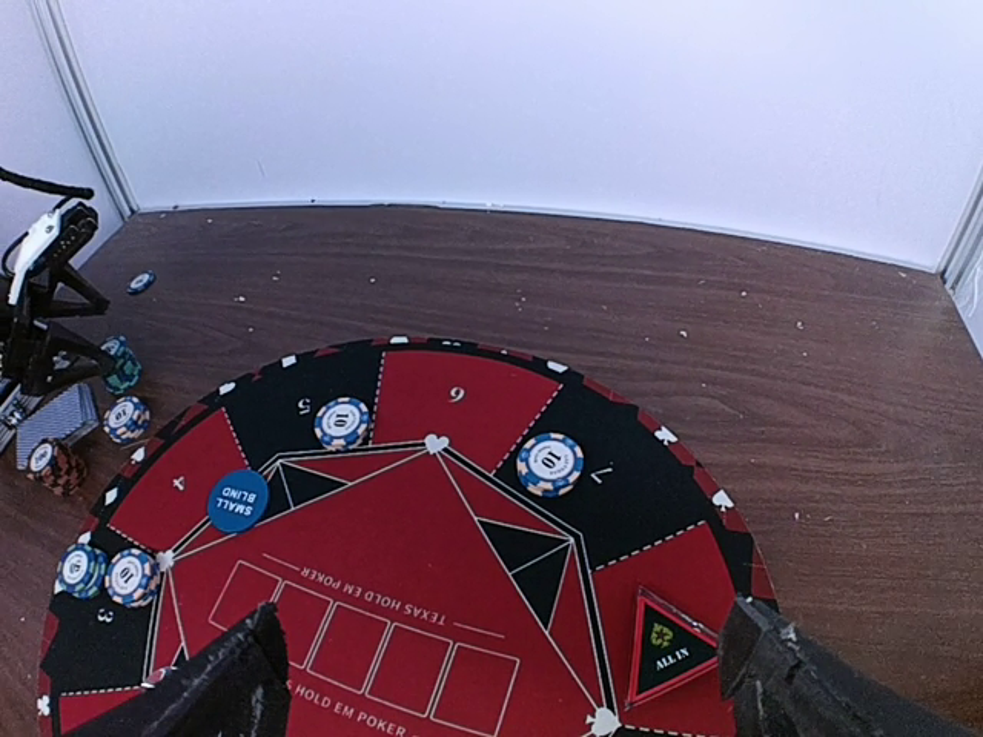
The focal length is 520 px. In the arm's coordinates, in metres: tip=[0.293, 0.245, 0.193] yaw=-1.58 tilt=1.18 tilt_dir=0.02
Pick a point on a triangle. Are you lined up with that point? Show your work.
Triangle: pixel (541, 579)
Where the gripper would land, going straight down: (533, 719)
Gap right in the image ≈ 0.007 m
Gap up in the image ≈ 0.080 m
Image right, in the arm's axes = (cos(yaw), sin(yaw)) = (cos(-1.58), sin(-1.58)) = (-0.009, -1.000)
Image up, in the arm's axes = (-sin(yaw), cos(yaw)) = (1.000, -0.009)
Move = gap right * image right + gap up * image up = 0.007 * (-0.009, -1.000) + 0.080 * (1.000, -0.009) = (0.080, -0.008) m
Target = tip + move = (0.293, 0.245) + (0.080, -0.008) = (0.373, 0.237) m
Distance to move = sqrt(0.080^2 + (-0.008)^2) = 0.080 m
Lined up (within 0.02 m)? 0.080 >= 0.02, so no
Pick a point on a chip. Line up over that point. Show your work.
Chip: pixel (550, 459)
Where the gripper would land, going straight down: (533, 719)
Gap right in the image ≈ 0.017 m
Gap up in the image ≈ 0.154 m
Image right, in the arm's axes = (cos(yaw), sin(yaw)) = (cos(-1.58), sin(-1.58)) = (-0.009, -1.000)
Image up, in the arm's axes = (-sin(yaw), cos(yaw)) = (1.000, -0.009)
Move = gap right * image right + gap up * image up = 0.017 * (-0.009, -1.000) + 0.154 * (1.000, -0.009) = (0.154, -0.018) m
Target = tip + move = (0.293, 0.245) + (0.154, -0.018) = (0.447, 0.227) m
Distance to move = sqrt(0.154^2 + (-0.018)^2) = 0.155 m
Lined up already (within 0.02 m)? 0.155 >= 0.02, so no
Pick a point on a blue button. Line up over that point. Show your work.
Blue button: pixel (240, 498)
Where the gripper would land, going straight down: (533, 719)
Gap right in the image ≈ -0.191 m
Gap up in the image ≈ 0.130 m
Image right, in the arm's axes = (cos(yaw), sin(yaw)) = (cos(-1.58), sin(-1.58)) = (-0.009, -1.000)
Image up, in the arm's axes = (-sin(yaw), cos(yaw)) = (1.000, -0.009)
Move = gap right * image right + gap up * image up = -0.191 * (-0.009, -1.000) + 0.130 * (1.000, -0.009) = (0.132, 0.190) m
Target = tip + move = (0.293, 0.245) + (0.132, 0.190) = (0.425, 0.435) m
Distance to move = sqrt(0.132^2 + 0.190^2) = 0.231 m
Lined up already (within 0.02 m)? 0.231 >= 0.02, so no
